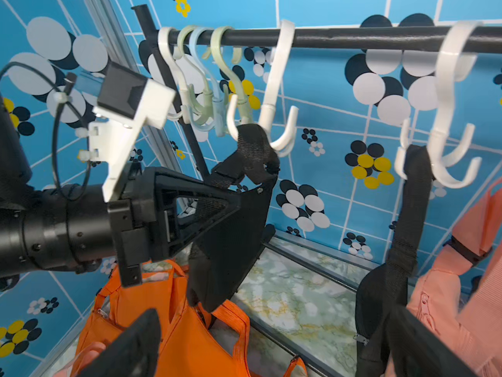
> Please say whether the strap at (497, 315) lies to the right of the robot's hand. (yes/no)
yes
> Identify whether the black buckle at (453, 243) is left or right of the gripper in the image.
right
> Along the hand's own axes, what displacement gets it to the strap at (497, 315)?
right 19.2 cm / down 11.0 cm / forward 8.5 cm
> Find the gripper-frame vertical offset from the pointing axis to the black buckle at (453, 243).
down 15.6 cm
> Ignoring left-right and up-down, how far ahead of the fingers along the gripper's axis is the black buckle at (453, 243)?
22.6 cm
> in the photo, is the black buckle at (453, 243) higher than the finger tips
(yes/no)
yes
